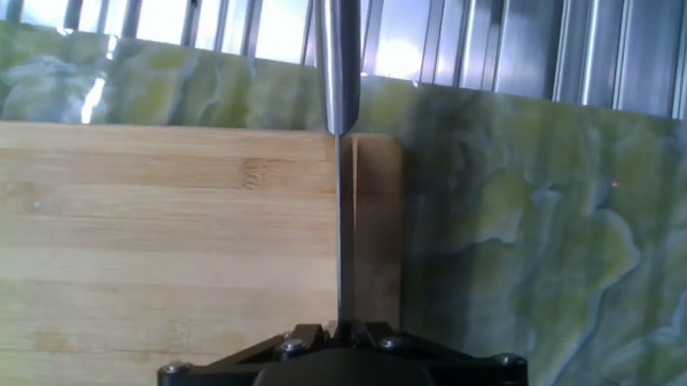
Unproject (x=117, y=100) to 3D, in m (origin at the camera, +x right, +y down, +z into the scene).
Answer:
(-0.148, -0.061, 0.344)

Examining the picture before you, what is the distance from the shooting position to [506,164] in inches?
13.14

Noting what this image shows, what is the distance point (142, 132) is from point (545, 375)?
29.4 centimetres

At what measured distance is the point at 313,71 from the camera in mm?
341

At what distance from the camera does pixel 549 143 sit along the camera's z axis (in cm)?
33.3

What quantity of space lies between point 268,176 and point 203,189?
4.1cm

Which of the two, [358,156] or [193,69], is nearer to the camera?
[358,156]

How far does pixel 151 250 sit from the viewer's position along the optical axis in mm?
320

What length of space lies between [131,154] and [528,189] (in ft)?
0.82

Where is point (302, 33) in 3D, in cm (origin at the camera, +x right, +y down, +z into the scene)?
(-2.7, -10.6, 34.4)

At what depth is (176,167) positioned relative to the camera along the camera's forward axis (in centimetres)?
32.2

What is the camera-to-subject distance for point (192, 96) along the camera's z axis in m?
0.34

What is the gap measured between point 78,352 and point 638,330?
1.135 ft

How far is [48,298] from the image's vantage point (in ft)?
1.05

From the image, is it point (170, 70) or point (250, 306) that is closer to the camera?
point (250, 306)

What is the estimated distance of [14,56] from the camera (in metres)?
0.35

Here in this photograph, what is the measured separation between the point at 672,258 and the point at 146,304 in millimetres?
330

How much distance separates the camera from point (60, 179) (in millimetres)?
324

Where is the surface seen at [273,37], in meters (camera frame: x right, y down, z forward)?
(-0.047, -0.104, 0.345)

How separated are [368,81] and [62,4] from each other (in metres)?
0.21

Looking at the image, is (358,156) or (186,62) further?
(186,62)
